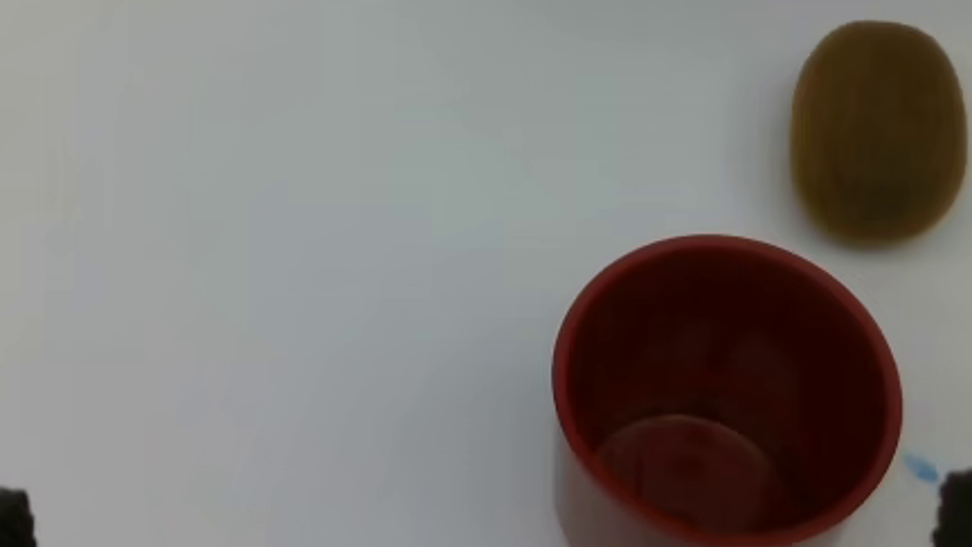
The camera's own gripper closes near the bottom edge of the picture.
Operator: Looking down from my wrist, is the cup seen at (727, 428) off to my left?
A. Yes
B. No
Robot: B.
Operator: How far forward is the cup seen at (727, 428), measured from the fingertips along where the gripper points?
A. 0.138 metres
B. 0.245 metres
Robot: B.
